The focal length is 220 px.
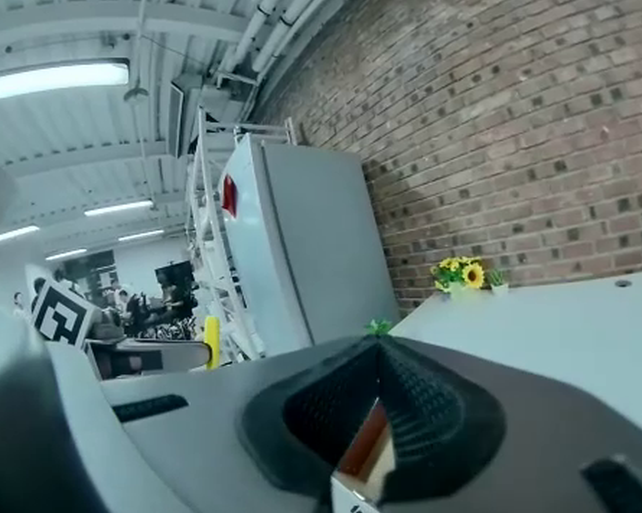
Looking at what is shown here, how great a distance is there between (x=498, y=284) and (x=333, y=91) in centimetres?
130.7

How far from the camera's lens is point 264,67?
4.250 ft

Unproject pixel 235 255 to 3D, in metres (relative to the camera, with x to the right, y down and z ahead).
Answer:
(-0.393, 0.000, 1.029)

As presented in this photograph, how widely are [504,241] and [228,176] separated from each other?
3.575 ft

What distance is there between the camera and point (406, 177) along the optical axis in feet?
2.848

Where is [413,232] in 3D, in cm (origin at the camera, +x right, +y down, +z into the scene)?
(40.8, -10.4, 91.0)

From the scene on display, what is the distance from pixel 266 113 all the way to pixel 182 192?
327.6 cm

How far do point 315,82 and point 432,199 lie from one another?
1113 millimetres

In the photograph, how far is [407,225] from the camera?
92.4 centimetres

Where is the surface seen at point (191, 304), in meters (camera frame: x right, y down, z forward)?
(-2.653, 0.991, 4.378)

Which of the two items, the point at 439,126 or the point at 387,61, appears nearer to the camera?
the point at 439,126

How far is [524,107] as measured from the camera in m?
0.411

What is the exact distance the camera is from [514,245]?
1.880ft

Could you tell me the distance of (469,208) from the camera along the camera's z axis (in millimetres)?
677

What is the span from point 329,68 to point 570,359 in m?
1.656

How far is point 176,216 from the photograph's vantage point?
17.325ft

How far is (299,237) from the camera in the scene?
75.6 centimetres

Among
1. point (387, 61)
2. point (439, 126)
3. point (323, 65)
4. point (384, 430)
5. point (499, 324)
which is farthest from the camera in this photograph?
point (323, 65)

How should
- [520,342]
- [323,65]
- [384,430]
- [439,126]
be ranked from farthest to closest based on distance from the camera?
[323,65] > [439,126] > [384,430] > [520,342]

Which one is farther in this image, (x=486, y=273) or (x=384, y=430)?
(x=486, y=273)

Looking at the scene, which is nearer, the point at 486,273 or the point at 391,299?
the point at 486,273

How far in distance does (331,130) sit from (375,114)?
348 millimetres

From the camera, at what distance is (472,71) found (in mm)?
501
